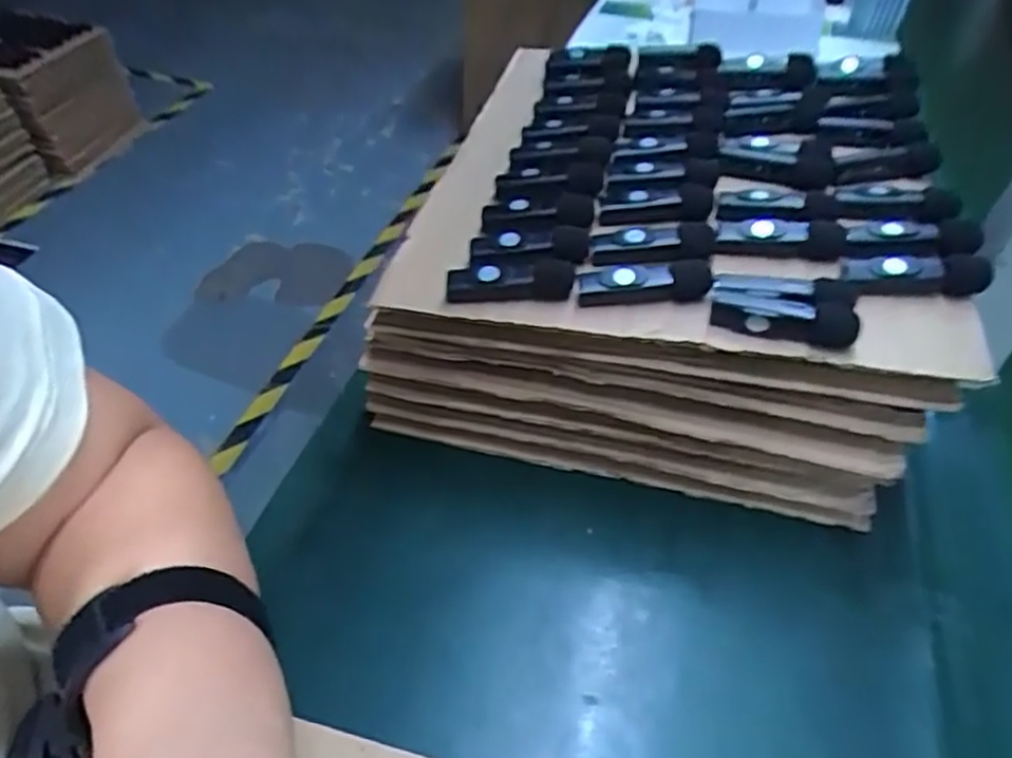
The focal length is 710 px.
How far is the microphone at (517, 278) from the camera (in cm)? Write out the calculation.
Edge pixels: (446, 282), (574, 280)
Real size parallel to the image plane: about 6.5 cm
Size in pixels = sqrt((574 - 446)^2 + (282 - 280)^2) = 128 px
Distance = focal length * real size / size in pixels = 710 * 6.5 / 128 = 36.1 cm
